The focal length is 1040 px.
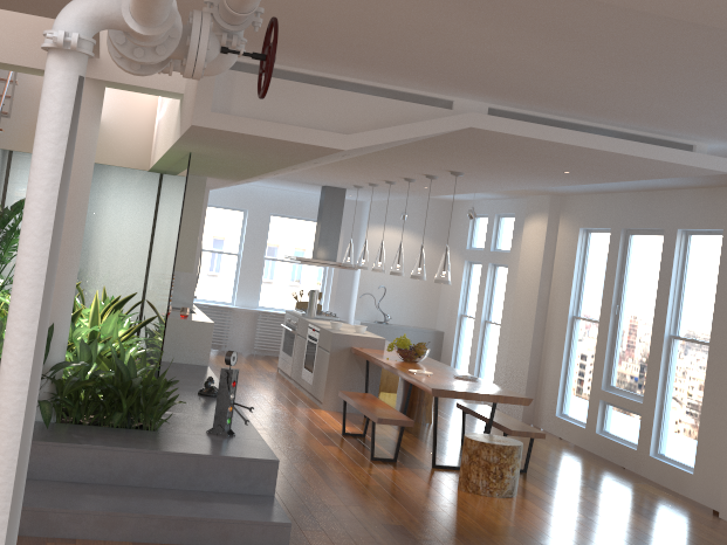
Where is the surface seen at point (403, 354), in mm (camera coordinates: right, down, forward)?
(394, 810, 10273)

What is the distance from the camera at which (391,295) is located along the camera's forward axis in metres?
15.8

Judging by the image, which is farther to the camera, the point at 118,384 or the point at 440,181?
the point at 440,181

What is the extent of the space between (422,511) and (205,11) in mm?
4645

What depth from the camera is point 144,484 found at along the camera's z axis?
6251 mm

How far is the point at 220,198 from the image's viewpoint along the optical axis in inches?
616

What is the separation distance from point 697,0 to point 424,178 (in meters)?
6.95

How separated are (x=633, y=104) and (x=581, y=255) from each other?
6095 millimetres

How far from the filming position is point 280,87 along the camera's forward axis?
5.96 metres

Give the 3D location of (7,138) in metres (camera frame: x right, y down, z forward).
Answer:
(-3.61, -1.36, 10.61)

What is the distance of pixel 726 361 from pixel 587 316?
2859 mm

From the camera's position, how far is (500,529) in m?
6.98

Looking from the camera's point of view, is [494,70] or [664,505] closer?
[494,70]

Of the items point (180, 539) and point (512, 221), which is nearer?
point (180, 539)

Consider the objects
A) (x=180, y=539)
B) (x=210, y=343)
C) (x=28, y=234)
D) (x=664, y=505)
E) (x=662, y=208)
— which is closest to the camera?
(x=28, y=234)

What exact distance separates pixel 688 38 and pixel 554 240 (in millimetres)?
8242

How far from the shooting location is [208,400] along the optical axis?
27.6 ft

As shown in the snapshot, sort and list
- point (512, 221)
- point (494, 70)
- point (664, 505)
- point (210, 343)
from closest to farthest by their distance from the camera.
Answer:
point (494, 70)
point (664, 505)
point (210, 343)
point (512, 221)

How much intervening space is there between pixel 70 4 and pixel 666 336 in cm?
785

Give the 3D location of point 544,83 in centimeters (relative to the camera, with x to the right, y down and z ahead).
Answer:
(95, -99, 539)

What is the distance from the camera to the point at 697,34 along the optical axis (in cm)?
396

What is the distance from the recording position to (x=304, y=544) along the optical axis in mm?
6033

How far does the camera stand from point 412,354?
10.2 metres
